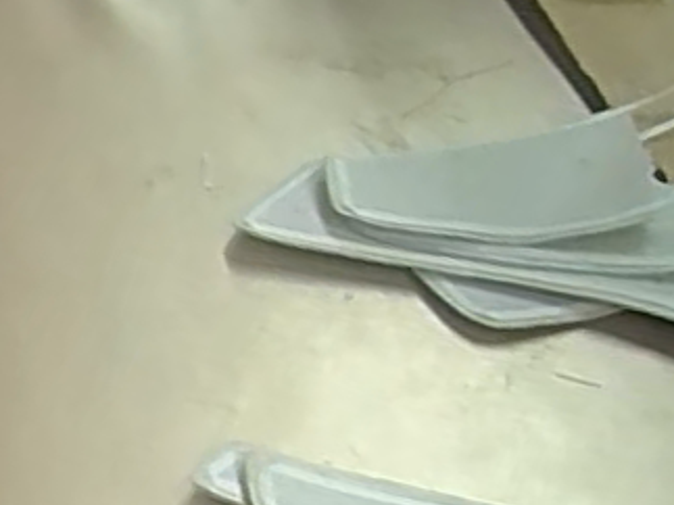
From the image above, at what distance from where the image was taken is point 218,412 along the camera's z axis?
28.1cm

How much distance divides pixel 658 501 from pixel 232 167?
142 mm

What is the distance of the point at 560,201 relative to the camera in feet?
1.061

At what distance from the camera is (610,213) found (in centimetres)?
32.0

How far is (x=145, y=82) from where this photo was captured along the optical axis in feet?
1.211

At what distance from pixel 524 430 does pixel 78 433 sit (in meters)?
0.102

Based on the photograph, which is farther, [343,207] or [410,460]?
[343,207]

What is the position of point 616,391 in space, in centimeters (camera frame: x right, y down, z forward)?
(6.7, 3.3, 29.8)

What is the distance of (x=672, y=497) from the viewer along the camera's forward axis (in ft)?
0.906

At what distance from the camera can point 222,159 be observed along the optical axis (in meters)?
0.341

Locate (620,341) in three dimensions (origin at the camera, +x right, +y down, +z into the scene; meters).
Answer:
(0.071, 0.022, 0.311)

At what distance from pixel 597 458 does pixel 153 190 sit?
0.135 meters

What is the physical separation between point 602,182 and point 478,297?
0.159 feet

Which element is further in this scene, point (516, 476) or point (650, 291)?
point (650, 291)

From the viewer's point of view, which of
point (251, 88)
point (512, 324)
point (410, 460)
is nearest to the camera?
point (410, 460)

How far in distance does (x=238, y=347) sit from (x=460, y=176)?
0.273ft

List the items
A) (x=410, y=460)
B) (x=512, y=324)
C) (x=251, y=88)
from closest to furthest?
(x=410, y=460) → (x=512, y=324) → (x=251, y=88)

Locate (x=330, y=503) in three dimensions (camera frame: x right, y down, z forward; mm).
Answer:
(-1, 53, 260)

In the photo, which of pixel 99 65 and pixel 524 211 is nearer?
pixel 524 211

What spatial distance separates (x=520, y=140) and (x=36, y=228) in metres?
0.138

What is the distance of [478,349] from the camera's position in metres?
0.304

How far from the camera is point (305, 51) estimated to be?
38.5cm

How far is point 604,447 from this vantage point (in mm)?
284
